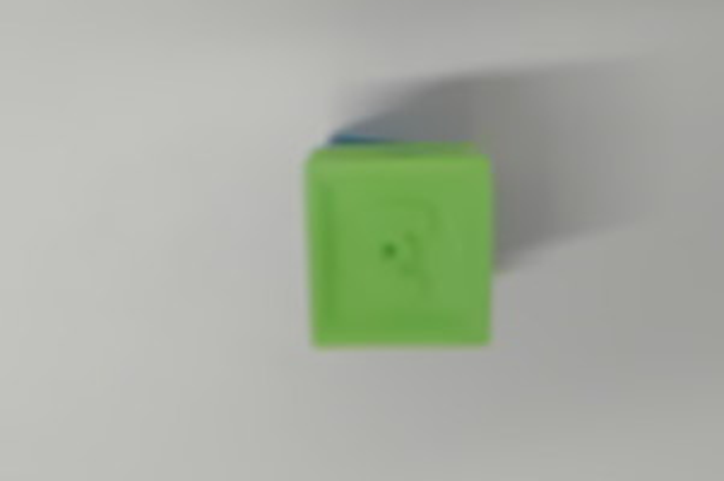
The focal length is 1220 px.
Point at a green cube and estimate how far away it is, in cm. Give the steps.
Position in the image: (400, 212)
Edges: (311, 245), (491, 245)
Size in pixels = 491 - 311 = 180 px
True size ≈ 5.3 cm
Depth = focal length * true size / size in pixels = 1220 * 5.3 / 180 = 35.9 cm
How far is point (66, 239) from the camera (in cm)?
46.3
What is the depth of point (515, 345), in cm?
47.0
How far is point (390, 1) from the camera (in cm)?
43.6
